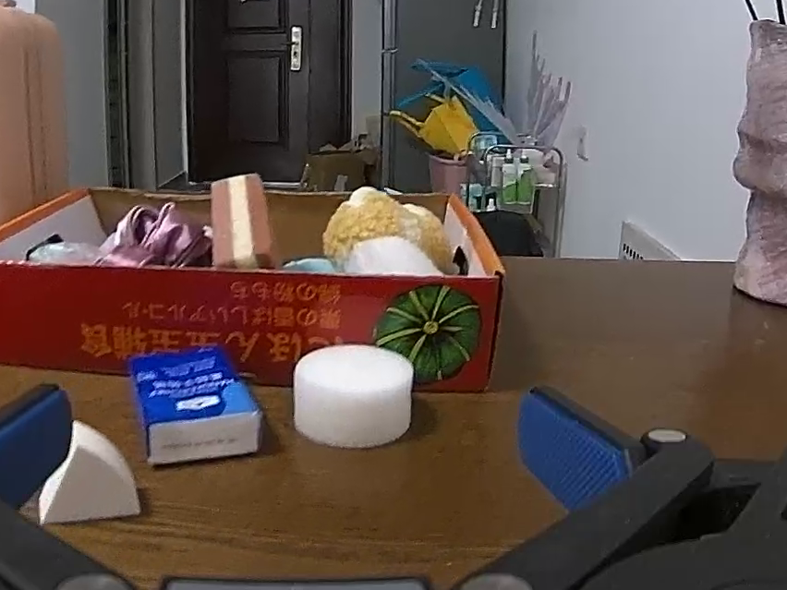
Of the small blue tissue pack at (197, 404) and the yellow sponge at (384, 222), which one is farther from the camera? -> The farther one is the yellow sponge.
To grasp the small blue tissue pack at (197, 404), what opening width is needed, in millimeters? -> Somewhere near 55 millimeters.
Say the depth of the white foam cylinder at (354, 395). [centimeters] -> The white foam cylinder at (354, 395) sits about 32.3 centimeters away.
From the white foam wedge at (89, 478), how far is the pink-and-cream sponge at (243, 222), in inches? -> Around 7.2 inches, point to point.
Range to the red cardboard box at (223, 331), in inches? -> It's 15.0 inches away.
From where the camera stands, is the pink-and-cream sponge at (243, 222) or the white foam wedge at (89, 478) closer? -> Looks like the white foam wedge.
